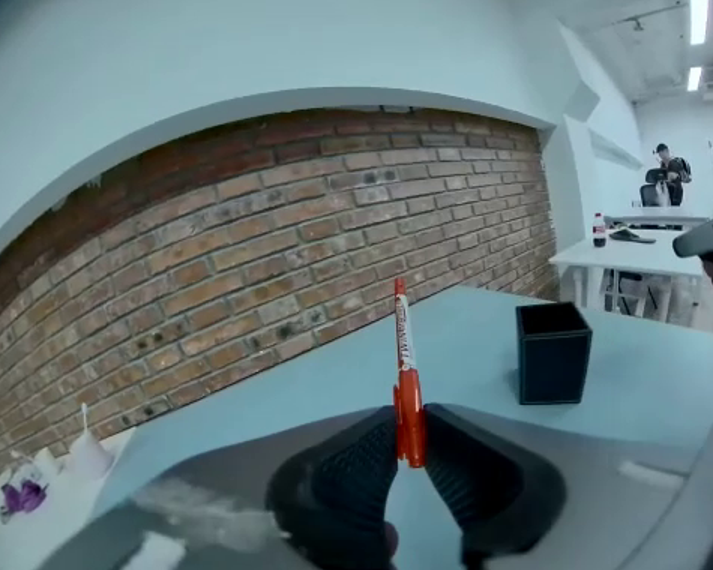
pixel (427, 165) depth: 71 centimetres
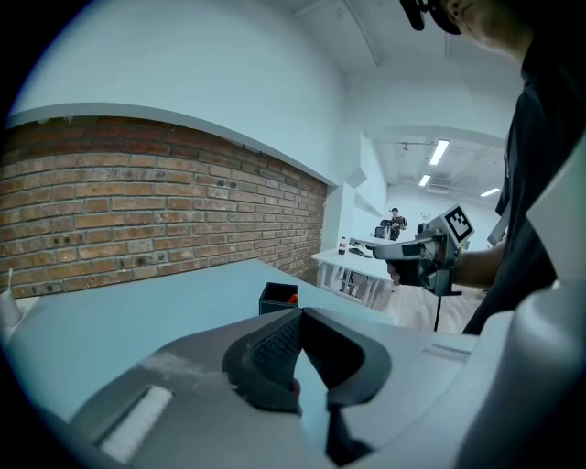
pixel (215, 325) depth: 31 centimetres
